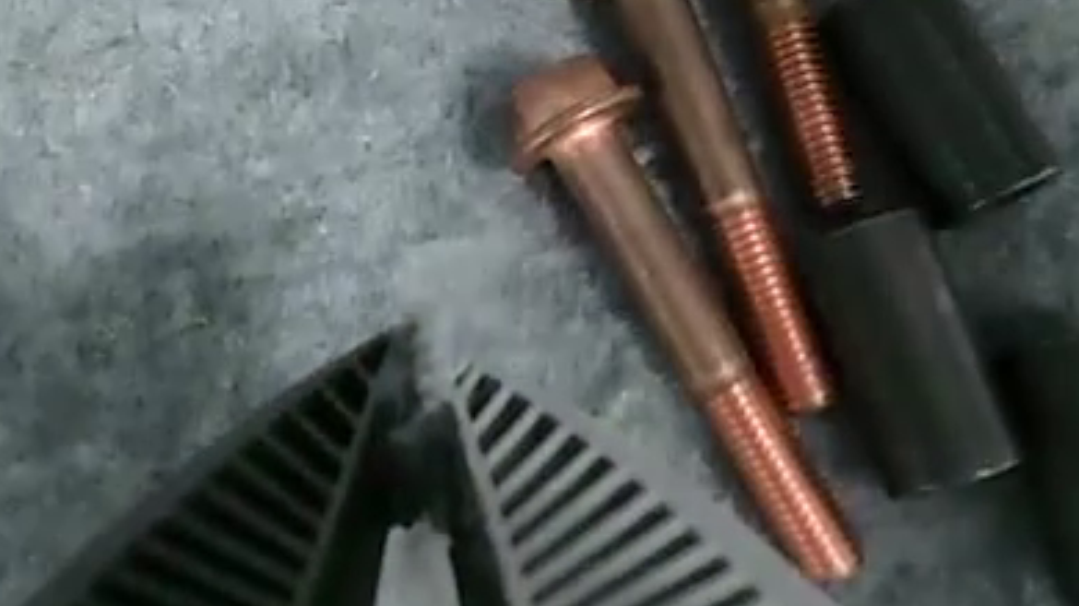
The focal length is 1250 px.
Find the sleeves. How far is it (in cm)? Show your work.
Position in the image: (939, 92)
Opposite edges: (878, 129), (997, 58)
Span in pixels = sqrt((997 - 878)^2 + (129 - 58)^2) = 139 px
Physical span: about 1.7 cm
Distance from the camera = focal length * physical span / span in pixels = 1250 * 1.7 / 139 = 15.3 cm
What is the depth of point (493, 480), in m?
0.108
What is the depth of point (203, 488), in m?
0.104
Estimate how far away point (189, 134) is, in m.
0.173
